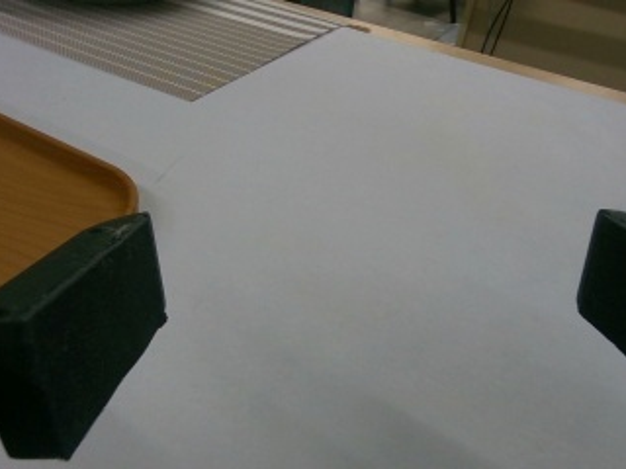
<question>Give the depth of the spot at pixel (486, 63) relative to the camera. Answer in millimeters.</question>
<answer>About 369 mm</answer>
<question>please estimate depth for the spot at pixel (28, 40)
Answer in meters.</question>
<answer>About 0.325 m</answer>
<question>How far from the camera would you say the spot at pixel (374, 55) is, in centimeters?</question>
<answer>About 35.4 cm</answer>
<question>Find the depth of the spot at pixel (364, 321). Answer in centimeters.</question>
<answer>About 15.5 cm</answer>
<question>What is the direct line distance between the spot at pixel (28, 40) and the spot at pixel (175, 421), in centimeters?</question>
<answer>About 32.8 cm</answer>
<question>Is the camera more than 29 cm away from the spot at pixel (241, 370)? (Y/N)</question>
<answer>N</answer>
